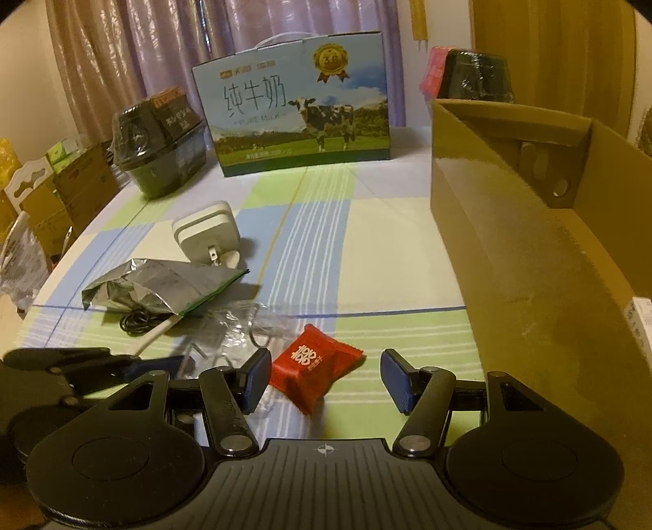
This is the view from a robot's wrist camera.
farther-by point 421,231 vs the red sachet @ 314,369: 0.116 metres
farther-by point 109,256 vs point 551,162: 0.108 metres
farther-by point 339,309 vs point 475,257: 0.055 metres
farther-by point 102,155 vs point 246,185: 0.571 metres
